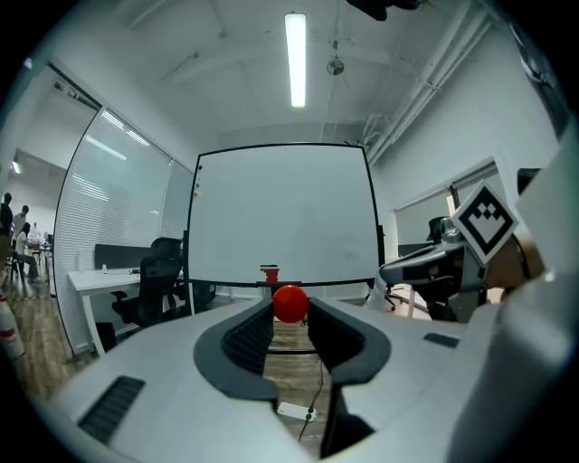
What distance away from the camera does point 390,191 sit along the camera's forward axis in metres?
2.685

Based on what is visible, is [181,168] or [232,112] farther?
[232,112]

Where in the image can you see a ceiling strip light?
(296, 46)

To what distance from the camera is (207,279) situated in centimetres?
73.4

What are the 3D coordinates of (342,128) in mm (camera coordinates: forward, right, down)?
(2642, 1240, -2409)

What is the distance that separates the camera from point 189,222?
780 millimetres

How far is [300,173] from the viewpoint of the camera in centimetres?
80.2

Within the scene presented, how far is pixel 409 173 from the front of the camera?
6.775 feet

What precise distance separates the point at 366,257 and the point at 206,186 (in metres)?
1.104

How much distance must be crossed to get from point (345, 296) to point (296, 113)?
3.976 metres

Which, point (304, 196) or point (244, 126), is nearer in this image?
point (304, 196)

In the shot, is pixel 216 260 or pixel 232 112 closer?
pixel 216 260

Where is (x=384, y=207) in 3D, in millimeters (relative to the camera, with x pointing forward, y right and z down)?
(2704, 2159, -542)

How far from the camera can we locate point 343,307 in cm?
8.6

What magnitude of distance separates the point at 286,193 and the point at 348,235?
17.21 inches

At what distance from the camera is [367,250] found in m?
0.738

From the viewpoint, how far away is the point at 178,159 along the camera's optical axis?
1778mm

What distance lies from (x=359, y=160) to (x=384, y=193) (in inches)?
104.01
